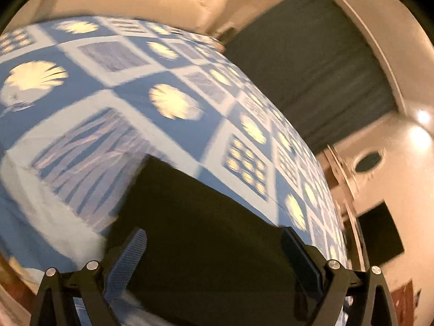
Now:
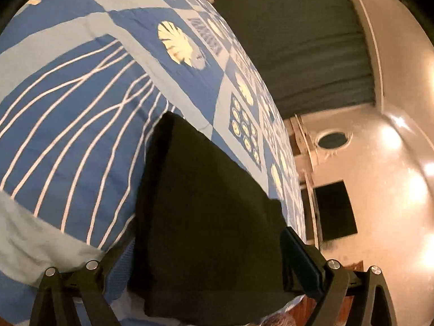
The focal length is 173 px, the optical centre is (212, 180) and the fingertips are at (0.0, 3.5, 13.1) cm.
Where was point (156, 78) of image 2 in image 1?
[147, 134]
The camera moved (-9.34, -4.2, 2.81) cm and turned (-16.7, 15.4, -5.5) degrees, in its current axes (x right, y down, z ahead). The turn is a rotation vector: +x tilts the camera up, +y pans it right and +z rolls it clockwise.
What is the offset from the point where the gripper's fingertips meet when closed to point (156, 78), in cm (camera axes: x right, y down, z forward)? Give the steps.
Match in image 1: (147, 134)
Lens distortion: large, but it has little effect on this depth
Corrected for the turn = (147, 134) rotated by (16.7, -15.4, 5.5) degrees = (79, 48)
Parallax in x = 79 - 156 = -77 px
Pixels from centre = 79 - 212 = -133 px
Depth = (focal length · move right - pixels from centre · move ahead) / parallax = (173 · (-9.34) - (-133) · 2.81) / (-77) = (-1615.82 - (-373.73)) / (-77) = -1242.09 / (-77) = 16.1 cm
Right of the camera ≈ -6.3 cm
Down from the camera ≈ -11.3 cm
Offset = (right, down, depth) - fingertips = (-6.3, -11.3, 16.1) - (0.0, 3.5, 13.1) = (-6.3, -14.8, 3.0) cm
Between the fingers? no
